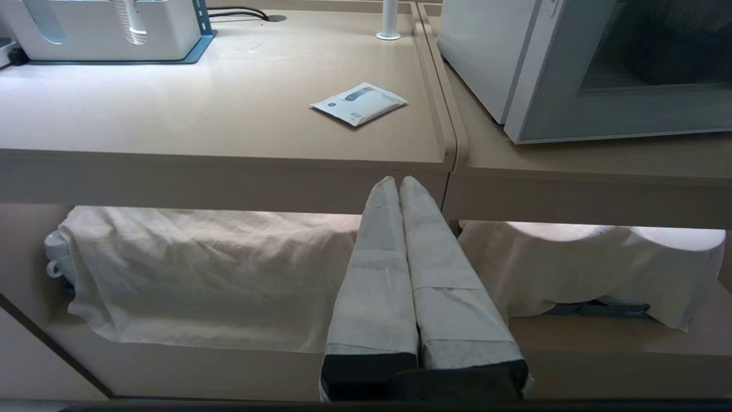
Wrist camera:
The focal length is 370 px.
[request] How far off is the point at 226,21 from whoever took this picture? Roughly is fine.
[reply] Approximately 90 centimeters
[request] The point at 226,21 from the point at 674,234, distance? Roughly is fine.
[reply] Approximately 109 centimeters
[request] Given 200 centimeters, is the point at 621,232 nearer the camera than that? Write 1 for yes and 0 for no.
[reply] 1
